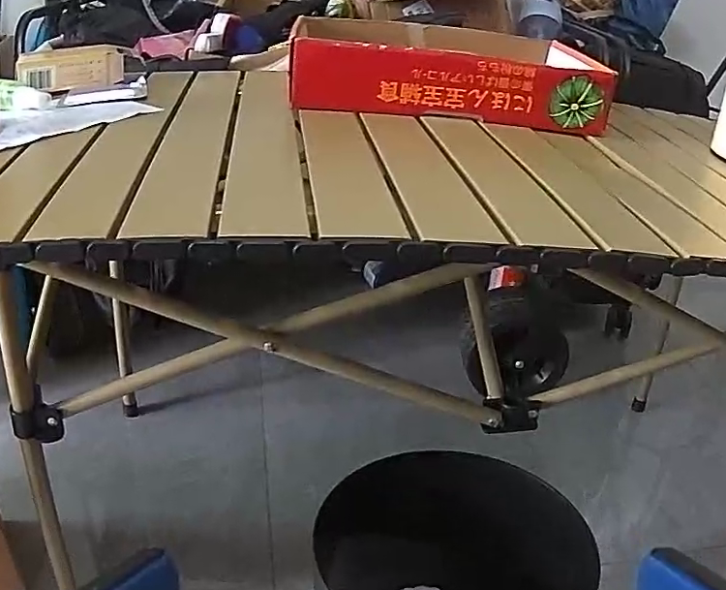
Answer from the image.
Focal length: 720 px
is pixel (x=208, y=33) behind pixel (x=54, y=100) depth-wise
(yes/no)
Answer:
Yes.
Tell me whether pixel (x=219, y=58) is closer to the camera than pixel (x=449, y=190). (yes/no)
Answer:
No.
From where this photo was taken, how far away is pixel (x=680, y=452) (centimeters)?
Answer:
105
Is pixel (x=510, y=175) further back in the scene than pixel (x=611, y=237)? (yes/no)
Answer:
Yes.
